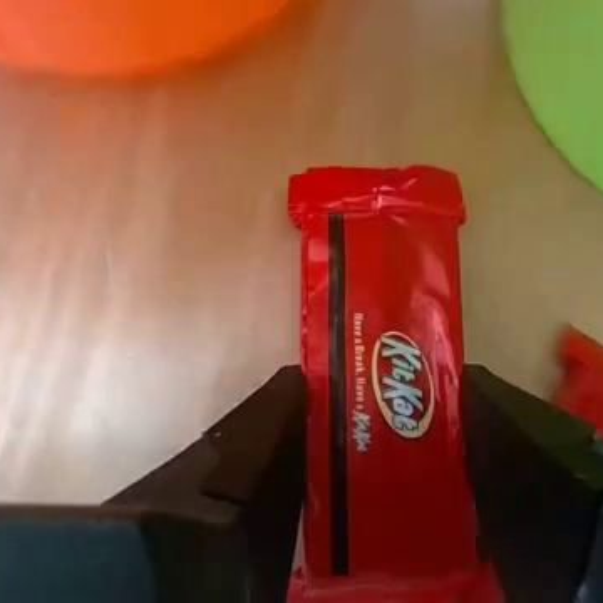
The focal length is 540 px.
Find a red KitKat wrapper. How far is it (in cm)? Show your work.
Position in the image: (389, 520)
Opposite edges: (309, 385), (458, 379)
Span in the image = √((458 - 309)² + (385 - 379)²) = 149 px
Actual span ≈ 2.7 cm
Distance from the camera = focal length · actual span / span in the image = 540 · 2.7 / 149 = 9.8 cm
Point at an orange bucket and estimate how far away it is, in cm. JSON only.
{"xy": [62, 36], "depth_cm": 10.6}
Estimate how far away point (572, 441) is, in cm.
7.3
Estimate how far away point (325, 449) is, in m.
0.094
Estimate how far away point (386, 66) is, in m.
0.130
